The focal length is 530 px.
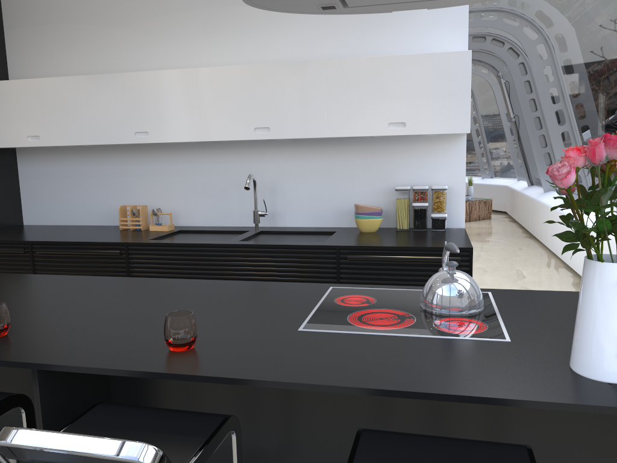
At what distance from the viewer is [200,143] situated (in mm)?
4227

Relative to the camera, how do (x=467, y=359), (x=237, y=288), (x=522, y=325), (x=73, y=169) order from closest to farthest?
1. (x=467, y=359)
2. (x=522, y=325)
3. (x=237, y=288)
4. (x=73, y=169)

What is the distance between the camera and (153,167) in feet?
14.3

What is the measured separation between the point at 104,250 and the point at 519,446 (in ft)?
10.1

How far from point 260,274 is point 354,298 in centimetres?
144

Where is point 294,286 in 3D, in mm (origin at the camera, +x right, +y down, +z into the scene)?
(-57, 234, 2266)

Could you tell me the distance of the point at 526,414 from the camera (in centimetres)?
152

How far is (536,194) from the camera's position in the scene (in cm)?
878

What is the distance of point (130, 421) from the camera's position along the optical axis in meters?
1.37

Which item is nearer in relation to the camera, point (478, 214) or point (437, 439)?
point (437, 439)

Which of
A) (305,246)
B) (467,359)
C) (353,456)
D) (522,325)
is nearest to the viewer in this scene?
(353,456)

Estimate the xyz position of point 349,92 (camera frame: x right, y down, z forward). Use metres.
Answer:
(0.27, -0.93, 3.57)

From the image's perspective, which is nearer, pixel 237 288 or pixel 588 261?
pixel 588 261

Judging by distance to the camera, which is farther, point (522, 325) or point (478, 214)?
point (478, 214)

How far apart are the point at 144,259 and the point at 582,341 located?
9.46 feet

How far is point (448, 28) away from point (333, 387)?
3.12 meters

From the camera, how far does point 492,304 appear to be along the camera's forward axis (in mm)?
1933

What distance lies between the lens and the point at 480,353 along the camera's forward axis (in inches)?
57.9

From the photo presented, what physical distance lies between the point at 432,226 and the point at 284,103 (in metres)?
1.34

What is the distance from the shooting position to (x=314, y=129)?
3.66 metres

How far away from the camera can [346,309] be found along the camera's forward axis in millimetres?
1910

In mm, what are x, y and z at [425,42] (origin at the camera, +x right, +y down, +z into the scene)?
(816, -1323, 3741)

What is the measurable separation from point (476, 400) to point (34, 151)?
14.6 ft
